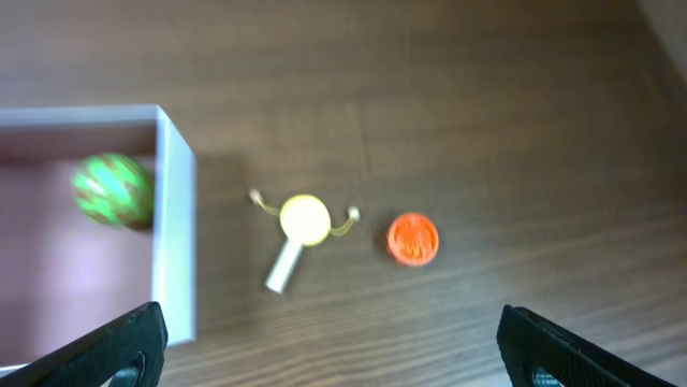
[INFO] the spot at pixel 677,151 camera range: 45.9 cm
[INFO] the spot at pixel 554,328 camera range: 7.6 cm
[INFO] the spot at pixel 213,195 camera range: 36.7 cm
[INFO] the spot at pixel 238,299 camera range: 33.7 cm
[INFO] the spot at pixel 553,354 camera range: 7.4 cm
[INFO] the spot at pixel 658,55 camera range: 51.2 cm
